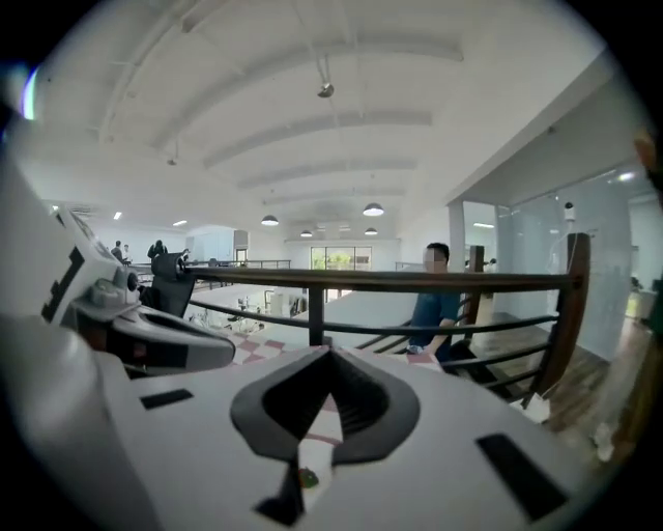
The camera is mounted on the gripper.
Q1. Estimate the camera's range to the spot at (341,130). Use centimeters. Return JSON.
A1. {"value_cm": 250}

Q2. The spot at (333,185) further away than the spot at (275,130)? Return JSON.
A2. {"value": true}

Q3. Based on this photo, what's the distance between the spot at (275,130) and the spot at (288,175) in centimeters? Return JSON.
A3. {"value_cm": 166}

Q4. How far is the spot at (341,130) away from the spot at (333,185) in centimeters? Return JSON.
A4. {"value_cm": 204}

